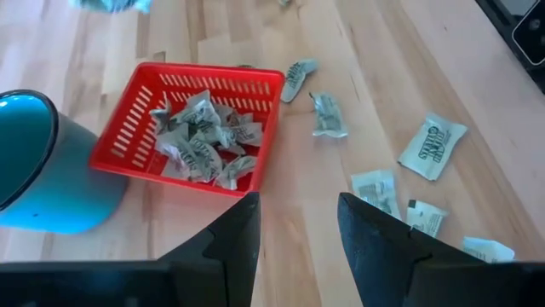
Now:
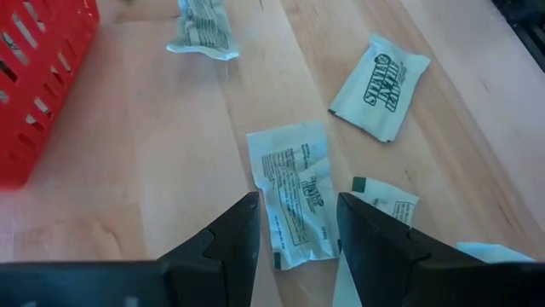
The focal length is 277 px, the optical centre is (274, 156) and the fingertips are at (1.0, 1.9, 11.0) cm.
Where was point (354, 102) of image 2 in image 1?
[413, 157]
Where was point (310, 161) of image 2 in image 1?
[384, 190]
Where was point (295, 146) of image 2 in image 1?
[376, 182]
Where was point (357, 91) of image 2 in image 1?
[415, 151]
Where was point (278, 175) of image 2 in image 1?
[367, 197]
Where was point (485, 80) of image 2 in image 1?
[514, 140]
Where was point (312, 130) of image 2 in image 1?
[386, 173]
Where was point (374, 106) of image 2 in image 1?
[425, 159]
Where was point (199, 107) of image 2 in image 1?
[327, 162]
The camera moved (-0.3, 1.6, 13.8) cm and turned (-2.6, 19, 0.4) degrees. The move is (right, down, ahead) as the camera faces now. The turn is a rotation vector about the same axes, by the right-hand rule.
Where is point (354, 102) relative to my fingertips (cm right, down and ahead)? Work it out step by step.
Match in image 1: (413, 157)
Lens distortion: small
Corrected for the turn = (413, 157) rotated by (2.6, -19, -0.4) degrees = (311, 144)
Parallax in x = 311 - 354 = -43 px
Pixels from centre = 311 - 274 = 37 px
Depth = (focal length * move right - pixels from centre * move ahead) / parallax = (277 * (-0.3) - 37 * 13.8) / (-43) = (-83.1 - 510.6) / (-43) = -593.7 / (-43) = 13.8 cm
Right of the camera = (x - centre x) * depth / focal length = (354 - 274) * 13.8 / 277 = 4.0 cm
Down from the camera = (y - centre y) * depth / focal length = (102 - 156) * 13.8 / 277 = -2.7 cm
From the fingertips = (right, down, depth) - fingertips = (4.0, -2.7, 13.8) - (1.0, 1.9, 11.0) = (3.0, -4.6, 2.8) cm
Between the fingers? no
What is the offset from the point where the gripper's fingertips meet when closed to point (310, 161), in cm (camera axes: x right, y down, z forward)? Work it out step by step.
Match in image 1: (384, 190)
Lens distortion: small
Corrected for the turn = (384, 190) rotated by (2.6, -19, -0.4) degrees = (287, 175)
Parallax in x = 287 - 310 = -23 px
Pixels from centre = 287 - 274 = 13 px
Depth = (focal length * move right - pixels from centre * move ahead) / parallax = (277 * (-0.3) - 13 * 13.8) / (-23) = (-83.1 - 179.4) / (-23) = -262.5 / (-23) = 11.4 cm
Right of the camera = (x - centre x) * depth / focal length = (310 - 274) * 11.4 / 277 = 1.5 cm
Down from the camera = (y - centre y) * depth / focal length = (161 - 156) * 11.4 / 277 = 0.2 cm
From the fingertips = (right, down, depth) - fingertips = (1.5, 0.2, 11.4) - (1.0, 1.9, 11.0) = (0.5, -1.7, 0.4) cm
Between the fingers? maybe
